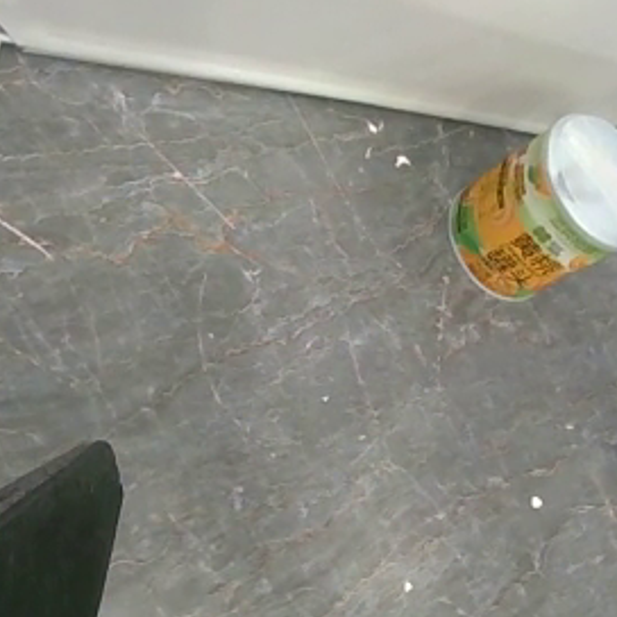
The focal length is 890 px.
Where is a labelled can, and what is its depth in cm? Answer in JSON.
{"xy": [568, 198], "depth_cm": 43.9}
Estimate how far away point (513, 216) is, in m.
0.461
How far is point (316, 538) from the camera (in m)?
0.398
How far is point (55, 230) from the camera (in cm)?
37.4
